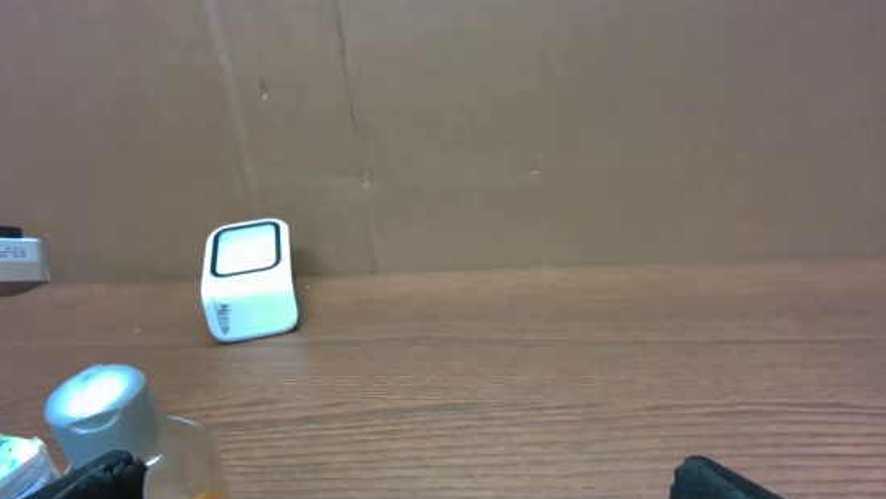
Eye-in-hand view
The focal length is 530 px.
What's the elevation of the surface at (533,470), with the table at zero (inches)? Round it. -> It's 0 inches up.
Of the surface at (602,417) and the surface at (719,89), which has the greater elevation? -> The surface at (719,89) is higher.
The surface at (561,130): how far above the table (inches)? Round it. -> It's 6 inches up.
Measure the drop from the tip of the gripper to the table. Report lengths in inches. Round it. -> The drop is 7 inches.
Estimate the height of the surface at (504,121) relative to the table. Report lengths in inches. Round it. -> Its height is 7 inches.
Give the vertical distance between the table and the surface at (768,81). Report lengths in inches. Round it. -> Its height is 7 inches.
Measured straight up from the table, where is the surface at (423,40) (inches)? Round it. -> Its height is 10 inches.
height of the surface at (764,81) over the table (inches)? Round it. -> Its height is 7 inches.
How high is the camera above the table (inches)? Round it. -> The camera is at 10 inches.
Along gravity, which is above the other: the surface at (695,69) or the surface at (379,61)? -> It's the surface at (379,61).
